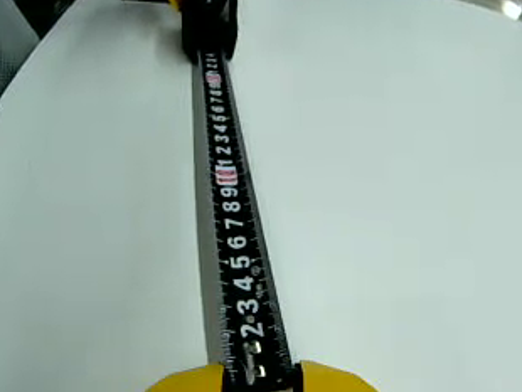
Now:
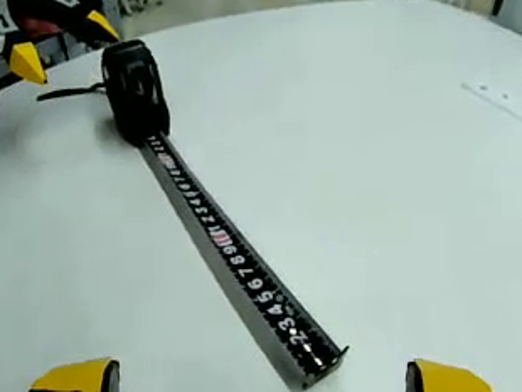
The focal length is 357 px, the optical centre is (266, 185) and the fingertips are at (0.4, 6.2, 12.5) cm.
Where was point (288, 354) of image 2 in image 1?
[227, 345]
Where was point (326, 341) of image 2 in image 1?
[281, 351]
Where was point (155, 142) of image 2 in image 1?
[212, 59]
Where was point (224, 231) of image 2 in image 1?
[235, 168]
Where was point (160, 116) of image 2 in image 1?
[227, 36]
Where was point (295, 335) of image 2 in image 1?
[250, 325]
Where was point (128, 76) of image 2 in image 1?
out of view
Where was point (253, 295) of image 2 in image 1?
[226, 255]
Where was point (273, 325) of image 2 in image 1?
[229, 302]
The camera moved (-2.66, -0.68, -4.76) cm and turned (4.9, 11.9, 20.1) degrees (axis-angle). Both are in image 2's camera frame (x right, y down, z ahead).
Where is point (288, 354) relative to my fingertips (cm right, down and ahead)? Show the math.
Match in image 1: (227, 345)
Lens distortion: large, but it has little effect on this depth
Without the rotation = (227, 345) rotated by (-4.9, -11.9, -20.1) degrees = (216, 406)
Parallax in x = 216 − 288 = -72 px
Pixels from centre = 216 − 266 = -50 px
Depth = (focal length × move right − pixels from centre × move ahead) ÷ parallax = (357 × (-2.66) − (-50) × (-4.76)) ÷ (-72) = (-949.62 − 238) ÷ (-72) = -1187.62 ÷ (-72) = 16.5 cm
Right of the camera ≈ 1.1 cm
Down from the camera ≈ 8.5 cm
Offset = (right, down, depth) − fingertips = (1.1, 8.5, 16.5) − (0.4, 6.2, 12.5) = (0.7, 2.3, 4.0) cm
Would the fingertips close on that exact spot? no
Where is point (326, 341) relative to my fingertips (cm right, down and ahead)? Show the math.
Match in image 1: (281, 351)
Lens distortion: large, but it has little effect on this depth
Without the rotation = (281, 351) rotated by (-4.9, -11.9, -20.1) degrees = (271, 385)
Parallax in x = 271 − 326 = -55 px
Pixels from centre = 271 − 266 = 5 px
Depth = (focal length × move right − pixels from centre × move ahead) ÷ parallax = (357 × (-2.66) − 5 × (-4.76)) ÷ (-55) = (-949.62 − (-23.8)) ÷ (-55) = -925.82 ÷ (-55) = 16.8 cm
Right of the camera ≈ 3.1 cm
Down from the camera ≈ 8.0 cm
Offset = (right, down, depth) − fingertips = (3.1, 8.0, 16.8) − (0.4, 6.2, 12.5) = (2.7, 1.8, 4.3) cm
Would the fingertips close on that exact spot? no
